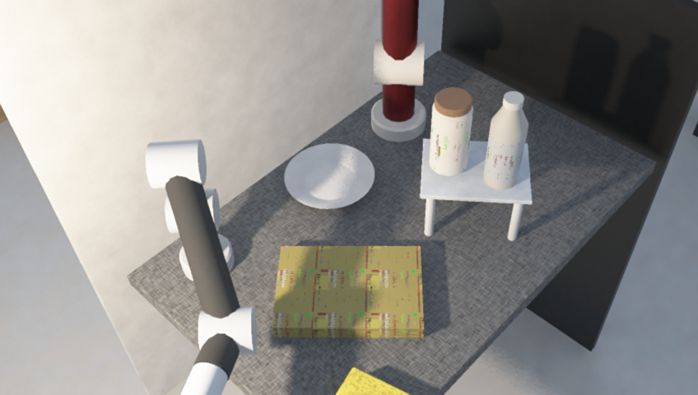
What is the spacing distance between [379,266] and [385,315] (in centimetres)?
9.7

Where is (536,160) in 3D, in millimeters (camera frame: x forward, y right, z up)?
(1420, 357, 70)

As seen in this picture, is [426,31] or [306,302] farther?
[426,31]

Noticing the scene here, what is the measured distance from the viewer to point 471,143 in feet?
4.263

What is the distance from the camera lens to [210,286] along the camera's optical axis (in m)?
1.041

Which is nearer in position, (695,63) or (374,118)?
(695,63)

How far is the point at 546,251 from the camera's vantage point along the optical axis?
127.4cm

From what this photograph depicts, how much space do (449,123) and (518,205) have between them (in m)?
0.189

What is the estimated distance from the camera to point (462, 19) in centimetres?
159.0

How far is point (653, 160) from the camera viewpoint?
4.718 feet

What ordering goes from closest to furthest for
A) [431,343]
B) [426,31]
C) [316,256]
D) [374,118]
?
[431,343] < [316,256] < [374,118] < [426,31]

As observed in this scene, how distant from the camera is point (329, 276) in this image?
1224mm

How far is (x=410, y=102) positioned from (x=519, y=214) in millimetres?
328

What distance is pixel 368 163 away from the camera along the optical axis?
140.5 cm

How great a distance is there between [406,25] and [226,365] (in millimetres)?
657

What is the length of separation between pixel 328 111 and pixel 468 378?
0.766m

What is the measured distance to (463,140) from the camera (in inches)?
46.72

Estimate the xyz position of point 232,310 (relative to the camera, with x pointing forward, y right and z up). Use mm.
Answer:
(1045, -164, -159)

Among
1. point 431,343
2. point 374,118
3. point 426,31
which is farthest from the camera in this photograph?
point 426,31

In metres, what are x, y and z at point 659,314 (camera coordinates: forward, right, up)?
(2.009, 0.839, -0.317)

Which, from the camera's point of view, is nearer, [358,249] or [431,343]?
[431,343]

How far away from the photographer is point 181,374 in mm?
1912

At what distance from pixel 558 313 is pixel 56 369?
1.330 metres
